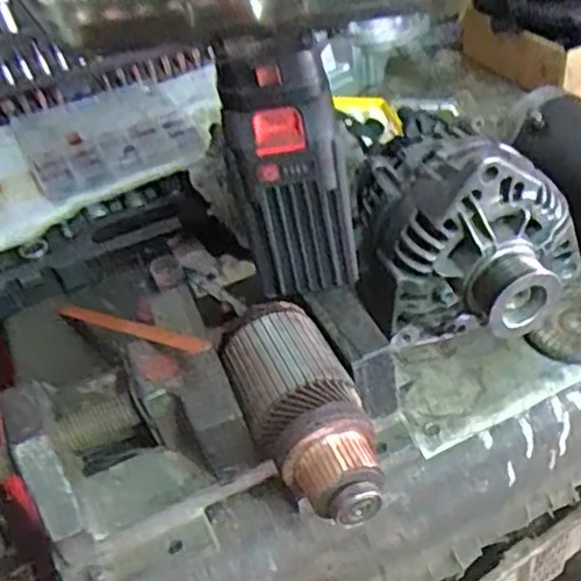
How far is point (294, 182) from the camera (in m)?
0.459
